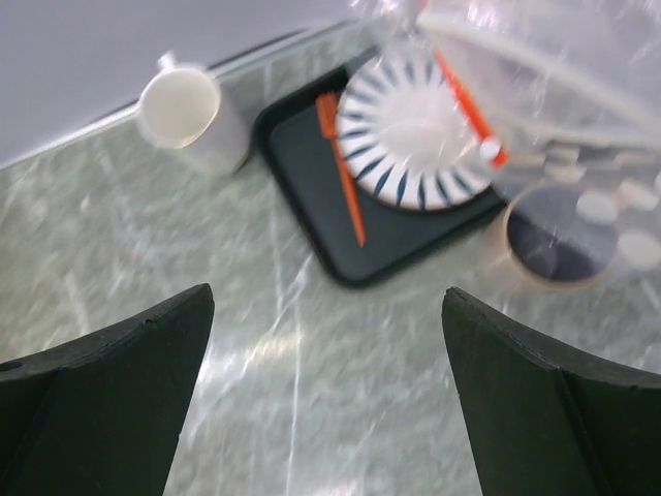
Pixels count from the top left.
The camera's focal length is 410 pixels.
Operator: how far away is pixel x=578, y=202 from pixel x=300, y=322
(in millimeters)
Robot: 286
Operator: Let me know the depth of pixel x=300, y=322. (in millimeters)
Robot: 439
Operator: Of pixel x=80, y=131 and pixel x=578, y=202, which is a longer way from the camera?
Robot: pixel x=80, y=131
Operator: I'd like the distance from the camera to pixel x=28, y=426. (in millimeters)
Robot: 63
Operator: How far away does pixel x=88, y=209 sit from the point where this was shot in millimeters?
Robot: 500
Operator: Find the distance between pixel x=453, y=277 and the camera. (in millimeters)
Robot: 427
